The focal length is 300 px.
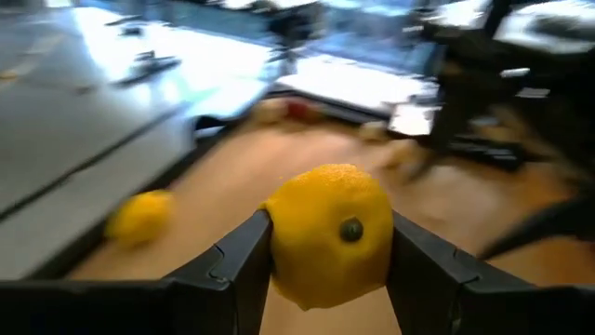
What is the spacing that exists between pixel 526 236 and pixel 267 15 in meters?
1.869

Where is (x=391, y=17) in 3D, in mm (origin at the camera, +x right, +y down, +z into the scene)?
(857, -1435, 2800)

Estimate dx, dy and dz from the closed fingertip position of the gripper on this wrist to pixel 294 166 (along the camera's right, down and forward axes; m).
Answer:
(-0.020, -0.026, 0.395)

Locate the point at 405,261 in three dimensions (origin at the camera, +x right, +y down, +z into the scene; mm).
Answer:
(29, 24, 81)

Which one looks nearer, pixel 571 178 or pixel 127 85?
pixel 571 178

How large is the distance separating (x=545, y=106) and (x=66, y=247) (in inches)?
17.68

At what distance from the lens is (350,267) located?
89mm

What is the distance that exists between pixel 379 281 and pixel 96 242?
36.9 centimetres

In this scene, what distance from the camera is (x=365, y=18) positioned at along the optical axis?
9.422 feet

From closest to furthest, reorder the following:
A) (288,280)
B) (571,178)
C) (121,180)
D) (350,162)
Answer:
(288,280), (571,178), (350,162), (121,180)

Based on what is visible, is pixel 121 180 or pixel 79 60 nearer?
pixel 121 180

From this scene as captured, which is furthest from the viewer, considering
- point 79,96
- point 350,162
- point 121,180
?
point 79,96

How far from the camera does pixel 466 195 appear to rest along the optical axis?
483mm

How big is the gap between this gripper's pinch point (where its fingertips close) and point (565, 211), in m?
0.149

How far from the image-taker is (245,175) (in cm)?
47.5

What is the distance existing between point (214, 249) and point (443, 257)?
0.054m

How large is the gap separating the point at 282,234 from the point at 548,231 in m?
0.166

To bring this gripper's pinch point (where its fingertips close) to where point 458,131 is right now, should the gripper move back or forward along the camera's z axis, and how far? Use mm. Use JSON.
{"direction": "forward", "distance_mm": 96}

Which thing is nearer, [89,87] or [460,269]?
[460,269]

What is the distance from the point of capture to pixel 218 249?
7.3cm

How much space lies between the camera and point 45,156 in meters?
1.759

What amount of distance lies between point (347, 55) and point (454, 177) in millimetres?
2843

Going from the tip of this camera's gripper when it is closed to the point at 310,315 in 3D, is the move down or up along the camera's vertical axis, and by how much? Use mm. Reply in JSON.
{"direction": "down", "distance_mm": 132}

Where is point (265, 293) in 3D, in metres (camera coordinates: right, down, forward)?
(-0.011, 0.037, 0.091)

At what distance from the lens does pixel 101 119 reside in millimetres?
2113

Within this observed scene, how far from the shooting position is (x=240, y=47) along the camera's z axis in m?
3.489

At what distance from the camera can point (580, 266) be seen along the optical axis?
38.9cm
